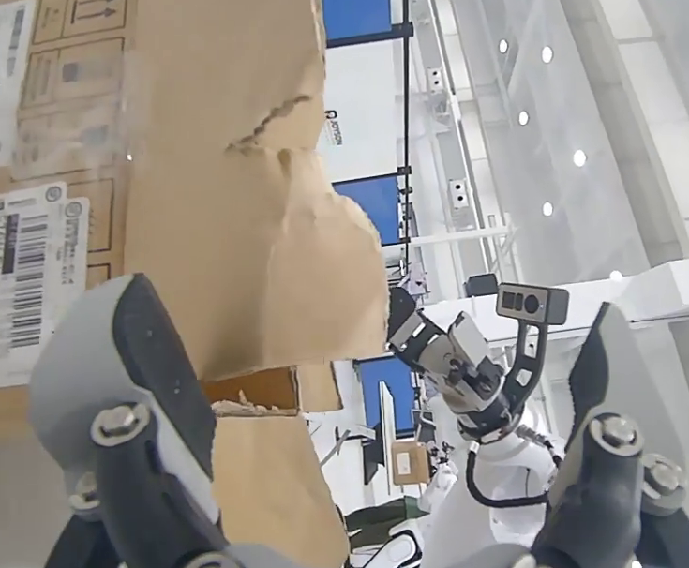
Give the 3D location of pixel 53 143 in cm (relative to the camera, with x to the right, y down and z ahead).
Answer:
(-12.8, -6.2, 20.3)

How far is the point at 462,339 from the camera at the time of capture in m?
0.359

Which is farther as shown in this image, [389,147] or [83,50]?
[389,147]

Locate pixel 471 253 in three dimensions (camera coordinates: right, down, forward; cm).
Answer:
(183.9, -44.1, 634.0)

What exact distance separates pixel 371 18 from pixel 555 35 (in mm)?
4574

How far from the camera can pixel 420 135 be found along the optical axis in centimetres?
680.8

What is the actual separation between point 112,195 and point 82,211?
0.046 ft

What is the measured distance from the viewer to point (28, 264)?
7.38 inches

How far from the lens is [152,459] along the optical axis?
0.074m

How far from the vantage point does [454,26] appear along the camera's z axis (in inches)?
274.46

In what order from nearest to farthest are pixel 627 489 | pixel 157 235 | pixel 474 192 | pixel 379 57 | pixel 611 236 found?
pixel 627 489 < pixel 157 235 < pixel 379 57 < pixel 611 236 < pixel 474 192

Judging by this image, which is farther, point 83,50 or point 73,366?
point 83,50

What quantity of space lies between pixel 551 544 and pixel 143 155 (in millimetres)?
193

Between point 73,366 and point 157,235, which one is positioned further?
point 157,235

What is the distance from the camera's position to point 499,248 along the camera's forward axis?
249.76 inches

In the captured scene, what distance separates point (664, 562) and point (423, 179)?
6.874 metres

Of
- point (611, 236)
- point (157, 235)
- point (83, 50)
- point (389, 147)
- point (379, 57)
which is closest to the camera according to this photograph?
point (157, 235)

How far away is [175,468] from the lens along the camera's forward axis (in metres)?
0.076

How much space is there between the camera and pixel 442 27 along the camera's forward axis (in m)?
6.989

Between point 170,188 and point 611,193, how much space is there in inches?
237.36

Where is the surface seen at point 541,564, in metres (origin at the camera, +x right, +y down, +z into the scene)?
(0.027, 0.039, 0.058)

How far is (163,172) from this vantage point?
0.178 m
